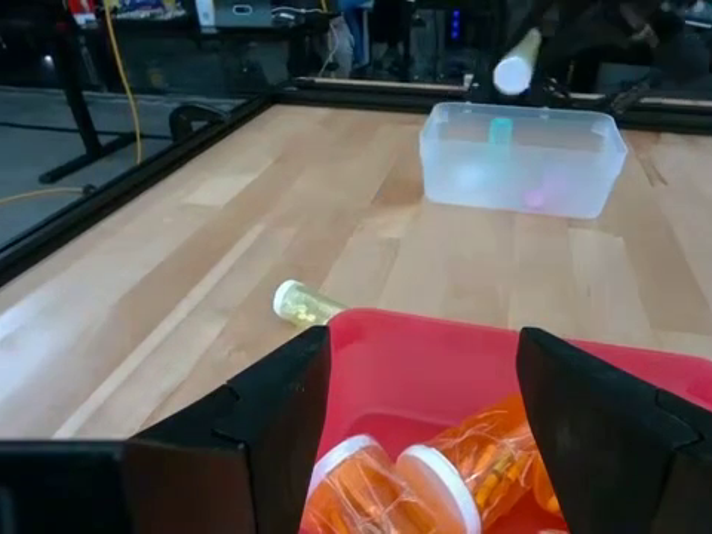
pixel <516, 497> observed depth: 195 mm
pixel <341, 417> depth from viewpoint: 263 mm
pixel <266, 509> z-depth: 69 mm
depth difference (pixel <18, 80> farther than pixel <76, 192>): 1329 mm
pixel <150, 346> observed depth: 318 mm
